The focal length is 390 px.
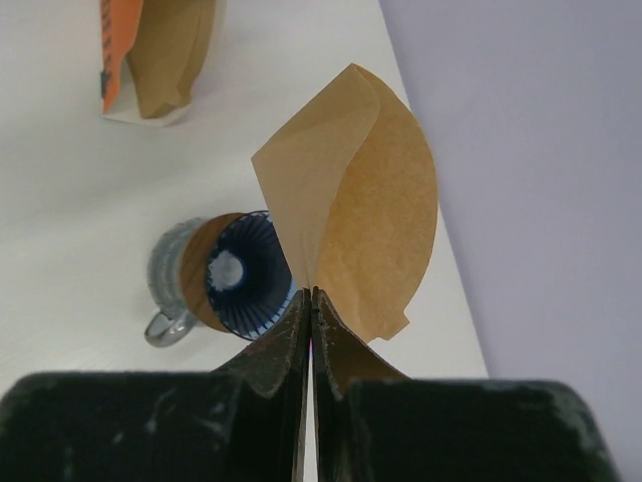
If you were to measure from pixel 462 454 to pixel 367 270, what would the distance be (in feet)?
0.479

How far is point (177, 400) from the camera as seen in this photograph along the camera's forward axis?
0.107 ft

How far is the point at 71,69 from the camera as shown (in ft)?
1.139

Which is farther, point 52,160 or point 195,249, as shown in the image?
point 52,160

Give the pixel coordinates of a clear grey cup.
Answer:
[166,269]

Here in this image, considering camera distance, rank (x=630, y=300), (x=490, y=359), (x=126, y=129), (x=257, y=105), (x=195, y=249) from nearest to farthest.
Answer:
(x=195, y=249), (x=126, y=129), (x=257, y=105), (x=630, y=300), (x=490, y=359)

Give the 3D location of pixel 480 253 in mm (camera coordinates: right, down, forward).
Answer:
(253, 15, 620)

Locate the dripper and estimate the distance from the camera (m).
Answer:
(248, 274), 0.345 m

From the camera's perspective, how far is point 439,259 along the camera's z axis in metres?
0.635

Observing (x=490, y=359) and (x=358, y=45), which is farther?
(x=490, y=359)

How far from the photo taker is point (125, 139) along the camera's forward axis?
1.221ft

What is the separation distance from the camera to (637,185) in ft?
1.407

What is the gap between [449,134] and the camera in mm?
578

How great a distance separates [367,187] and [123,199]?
0.287m

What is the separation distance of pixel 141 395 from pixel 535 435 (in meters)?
0.032

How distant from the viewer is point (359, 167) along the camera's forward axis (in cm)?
17.0

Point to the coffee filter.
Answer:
(361, 192)

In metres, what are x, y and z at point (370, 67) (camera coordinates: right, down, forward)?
(0.071, -0.252, 0.558)

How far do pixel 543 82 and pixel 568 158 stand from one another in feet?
0.310

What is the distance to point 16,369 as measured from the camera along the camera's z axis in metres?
0.321
